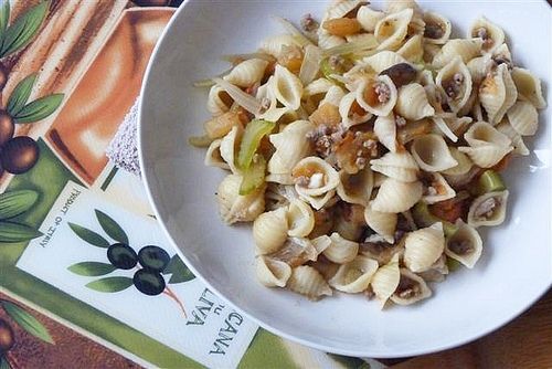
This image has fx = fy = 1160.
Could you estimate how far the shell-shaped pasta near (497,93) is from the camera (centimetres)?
57.9
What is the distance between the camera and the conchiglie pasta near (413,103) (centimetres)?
57.0
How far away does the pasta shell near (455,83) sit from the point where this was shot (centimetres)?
58.9
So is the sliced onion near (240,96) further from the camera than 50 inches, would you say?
No
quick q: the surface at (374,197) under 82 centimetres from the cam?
Yes
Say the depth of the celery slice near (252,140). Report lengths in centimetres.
58.9
